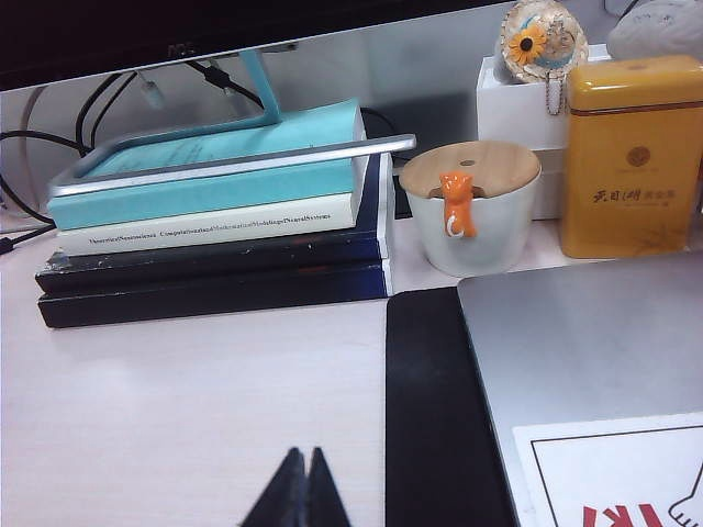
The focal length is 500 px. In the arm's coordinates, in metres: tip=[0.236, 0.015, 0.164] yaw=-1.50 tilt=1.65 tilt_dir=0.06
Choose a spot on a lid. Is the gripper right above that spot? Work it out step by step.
Lid: at (503, 167)
Spot straight below the gripper: below the image
Offset right in the image ≈ 0.102 m
Offset up in the image ≈ 0.290 m
Image right, in the arm's axes = (cos(yaw), sin(yaw)) = (cos(-1.50), sin(-1.50)) = (0.071, -0.997)
Image up, in the arm's axes = (-sin(yaw), cos(yaw)) = (0.997, 0.071)
Move = offset right * image right + offset up * image up = 0.102 * (0.071, -0.997) + 0.290 * (0.997, 0.071) = (0.296, -0.081) m
New position = tip + move = (0.236, 0.015) + (0.296, -0.081) = (0.532, -0.066) m
Length of the move = sqrt(0.296^2 + (-0.081)^2) = 0.307 m
Lined up (within 0.02 m)? 0.307 >= 0.02, so no
